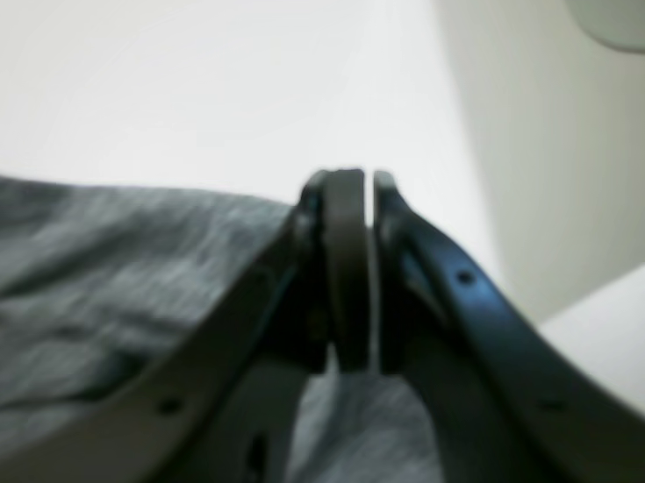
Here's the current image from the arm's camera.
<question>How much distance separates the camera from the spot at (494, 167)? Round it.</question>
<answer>9 in from the camera.</answer>
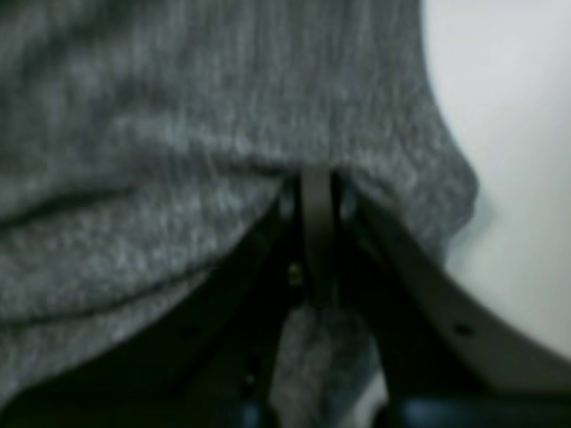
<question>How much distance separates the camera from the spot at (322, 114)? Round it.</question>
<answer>5 in from the camera.</answer>
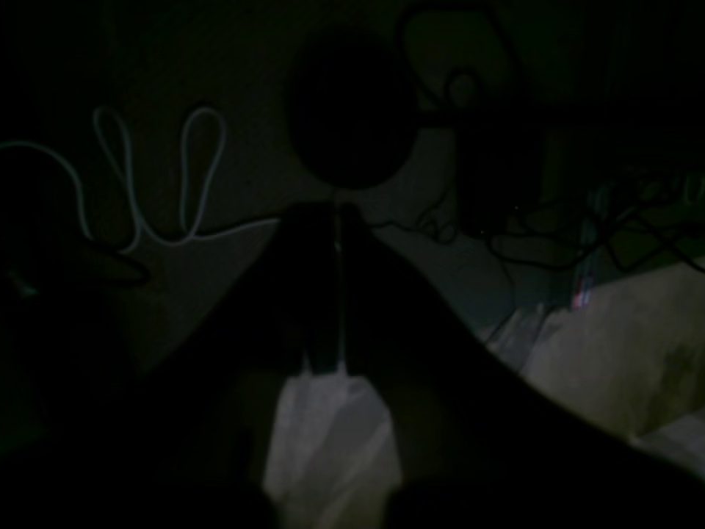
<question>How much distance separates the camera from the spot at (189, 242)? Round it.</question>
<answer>21 in from the camera.</answer>
